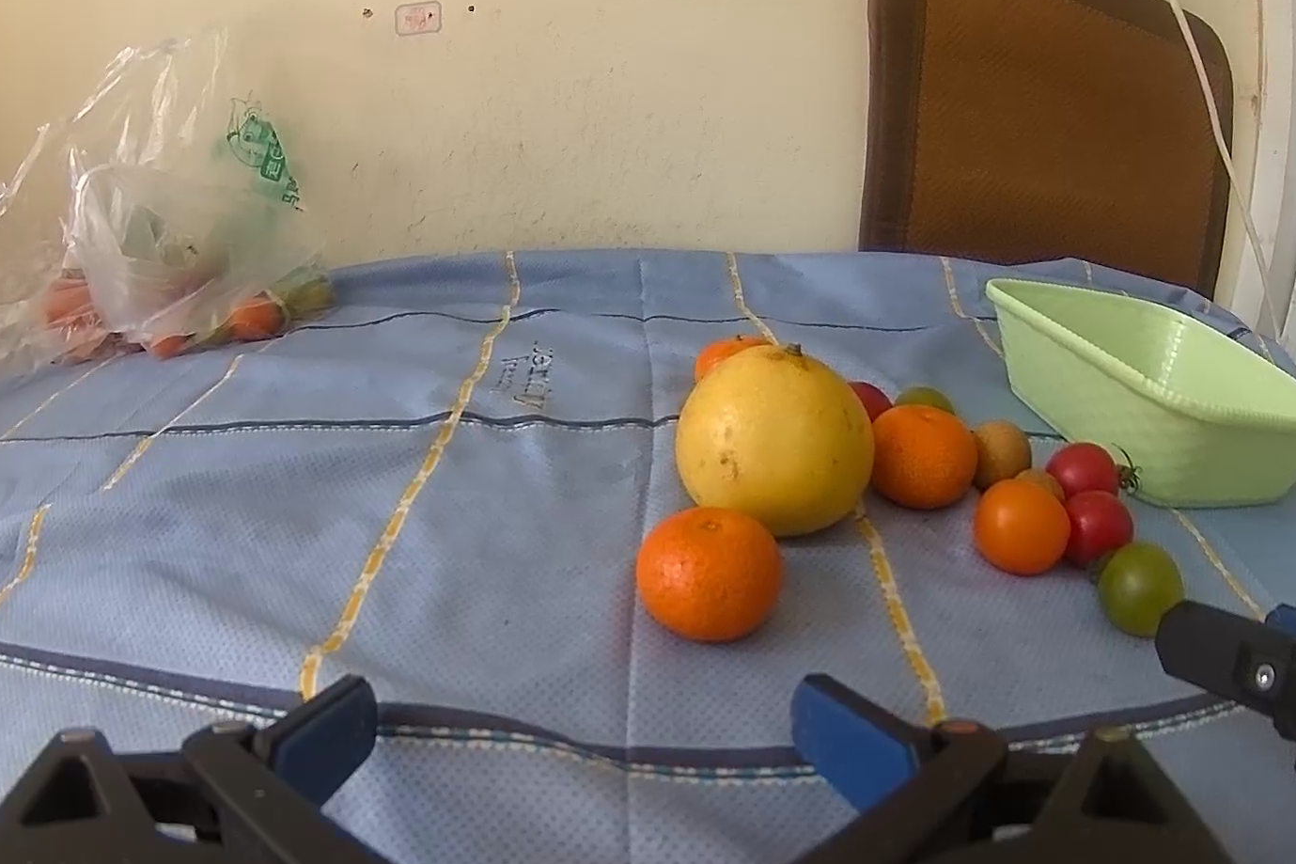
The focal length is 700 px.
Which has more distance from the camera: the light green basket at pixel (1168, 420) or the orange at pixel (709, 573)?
the light green basket
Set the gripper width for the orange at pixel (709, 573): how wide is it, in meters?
0.038 m
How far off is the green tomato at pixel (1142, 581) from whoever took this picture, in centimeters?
16.3 cm
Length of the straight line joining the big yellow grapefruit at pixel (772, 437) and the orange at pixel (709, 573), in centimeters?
4.8 cm
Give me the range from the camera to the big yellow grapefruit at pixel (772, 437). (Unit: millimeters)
194 mm
